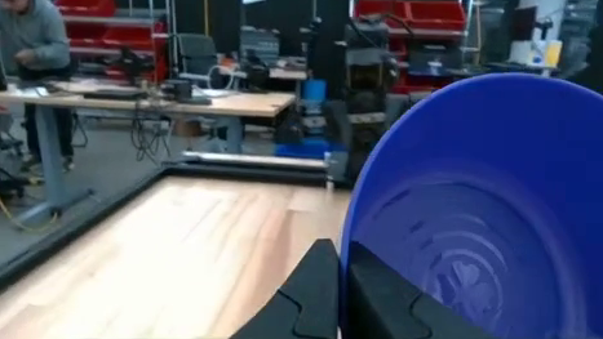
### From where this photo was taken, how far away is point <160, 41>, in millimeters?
4490 mm

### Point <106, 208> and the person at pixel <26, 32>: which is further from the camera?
the person at pixel <26, 32>

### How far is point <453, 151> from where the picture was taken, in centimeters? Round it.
14 cm

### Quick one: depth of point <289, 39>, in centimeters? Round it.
492 cm

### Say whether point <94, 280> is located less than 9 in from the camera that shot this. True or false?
false

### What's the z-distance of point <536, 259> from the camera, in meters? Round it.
0.14 m

